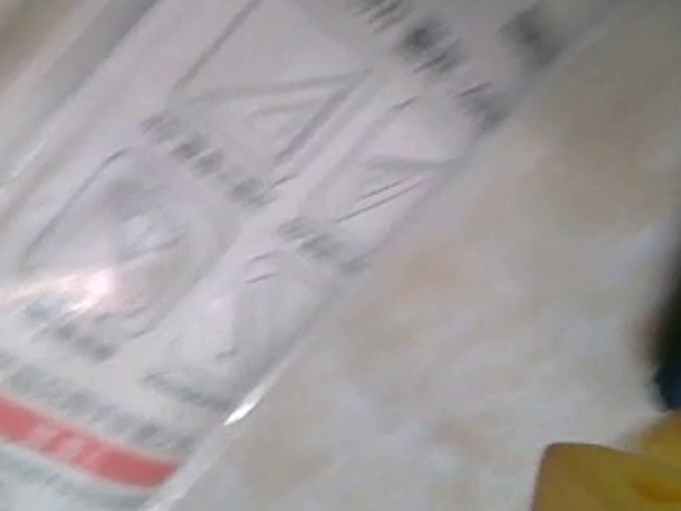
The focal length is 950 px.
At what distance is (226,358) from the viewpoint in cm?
17.7

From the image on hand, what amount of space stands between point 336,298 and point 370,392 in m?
0.034

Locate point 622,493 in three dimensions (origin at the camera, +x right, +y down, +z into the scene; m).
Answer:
(0.023, 0.020, 0.085)

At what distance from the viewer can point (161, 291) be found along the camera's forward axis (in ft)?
0.518

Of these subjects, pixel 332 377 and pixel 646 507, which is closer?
pixel 646 507

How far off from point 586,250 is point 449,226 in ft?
0.153

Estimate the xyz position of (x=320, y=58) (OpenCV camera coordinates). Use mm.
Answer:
(-3, -31, 147)

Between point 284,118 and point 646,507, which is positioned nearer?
point 646,507

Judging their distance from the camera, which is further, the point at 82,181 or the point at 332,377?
the point at 332,377

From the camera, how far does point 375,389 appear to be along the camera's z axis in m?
0.210

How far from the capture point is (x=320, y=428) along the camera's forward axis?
20.8cm

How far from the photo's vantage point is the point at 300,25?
141mm

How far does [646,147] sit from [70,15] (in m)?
0.136

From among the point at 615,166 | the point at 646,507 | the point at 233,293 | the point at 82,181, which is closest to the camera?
the point at 646,507

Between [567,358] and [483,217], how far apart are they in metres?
0.068

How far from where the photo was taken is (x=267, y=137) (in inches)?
5.92

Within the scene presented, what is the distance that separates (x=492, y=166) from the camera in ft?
0.613

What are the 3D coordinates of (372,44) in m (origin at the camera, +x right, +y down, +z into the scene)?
(0.005, -0.034, 0.151)

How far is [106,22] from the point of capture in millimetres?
123

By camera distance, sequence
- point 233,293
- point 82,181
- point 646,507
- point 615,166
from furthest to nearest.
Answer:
point 615,166
point 233,293
point 82,181
point 646,507

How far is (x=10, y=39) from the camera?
0.117 meters

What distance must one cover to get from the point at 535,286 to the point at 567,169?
0.032 metres
